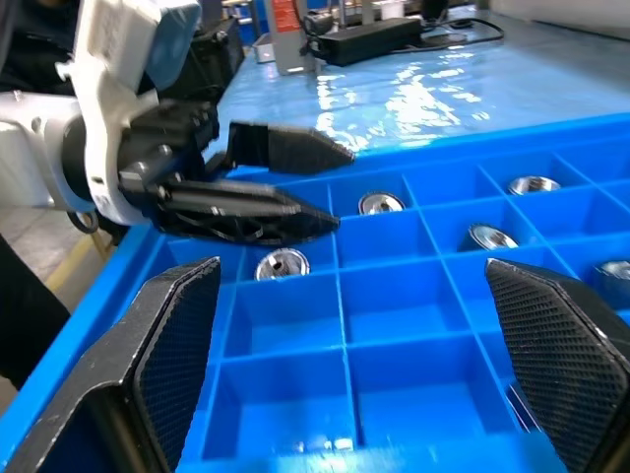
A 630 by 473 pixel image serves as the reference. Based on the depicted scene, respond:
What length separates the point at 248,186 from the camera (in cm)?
16.1

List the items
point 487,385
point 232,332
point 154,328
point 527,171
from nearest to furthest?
point 154,328 < point 487,385 < point 232,332 < point 527,171

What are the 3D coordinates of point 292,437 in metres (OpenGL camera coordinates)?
(-0.007, -0.085, -0.165)

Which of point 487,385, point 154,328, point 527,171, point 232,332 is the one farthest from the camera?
point 527,171

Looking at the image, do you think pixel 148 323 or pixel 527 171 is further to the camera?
pixel 527 171

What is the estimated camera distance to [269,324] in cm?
21.7

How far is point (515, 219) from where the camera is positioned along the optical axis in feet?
0.735

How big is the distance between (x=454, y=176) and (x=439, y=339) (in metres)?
0.150

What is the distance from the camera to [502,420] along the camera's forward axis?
0.457 ft

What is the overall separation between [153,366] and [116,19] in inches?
5.63

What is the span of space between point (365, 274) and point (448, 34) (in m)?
0.853

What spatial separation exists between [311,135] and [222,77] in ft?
2.422

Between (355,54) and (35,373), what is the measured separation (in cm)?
78.5

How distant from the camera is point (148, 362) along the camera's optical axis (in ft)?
0.202

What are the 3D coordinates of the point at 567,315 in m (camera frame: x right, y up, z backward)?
(0.048, -0.015, -0.071)

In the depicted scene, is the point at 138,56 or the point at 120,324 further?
the point at 138,56

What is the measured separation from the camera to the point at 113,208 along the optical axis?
16.9cm

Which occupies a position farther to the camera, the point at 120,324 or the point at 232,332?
the point at 232,332

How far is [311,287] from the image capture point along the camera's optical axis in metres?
0.204

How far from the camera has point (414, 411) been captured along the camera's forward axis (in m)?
0.164

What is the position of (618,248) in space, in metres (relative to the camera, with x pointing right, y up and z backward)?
(0.154, -0.006, -0.191)

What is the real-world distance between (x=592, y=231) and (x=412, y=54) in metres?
0.661

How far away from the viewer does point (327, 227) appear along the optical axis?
6.80 inches
